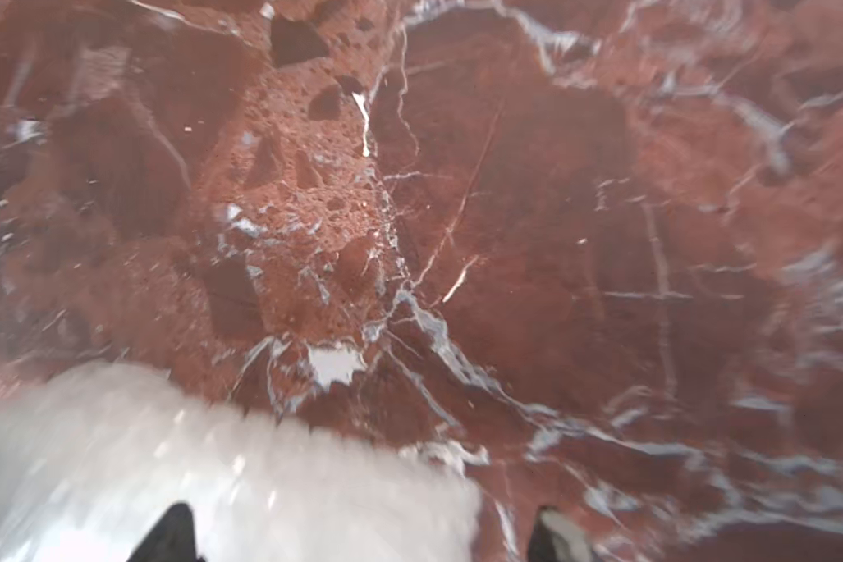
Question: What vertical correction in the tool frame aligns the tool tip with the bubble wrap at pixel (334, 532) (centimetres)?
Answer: Down 2.2 centimetres.

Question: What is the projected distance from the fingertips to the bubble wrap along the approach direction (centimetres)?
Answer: 1.5 centimetres.

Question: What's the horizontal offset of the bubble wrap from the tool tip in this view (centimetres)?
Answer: Left 0.5 centimetres.

